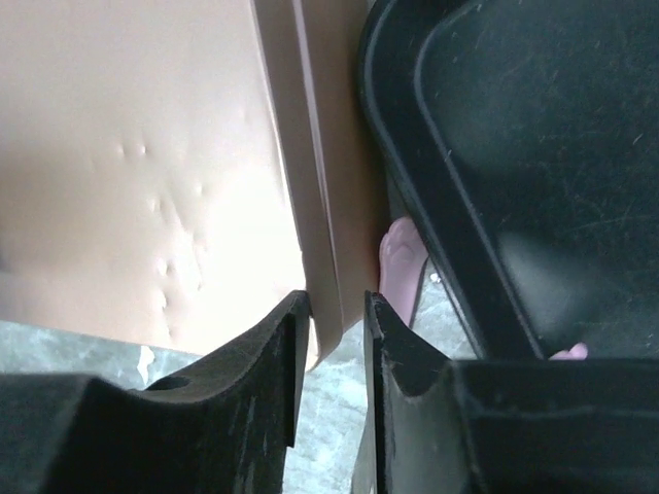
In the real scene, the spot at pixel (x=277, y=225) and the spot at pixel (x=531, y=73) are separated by 0.107 m, point to point.
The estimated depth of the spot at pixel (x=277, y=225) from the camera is 0.157 m.
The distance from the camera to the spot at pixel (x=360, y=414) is 0.241 m.
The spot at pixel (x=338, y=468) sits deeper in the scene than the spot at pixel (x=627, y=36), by 0.121 m.
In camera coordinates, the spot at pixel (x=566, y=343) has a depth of 0.172 m.
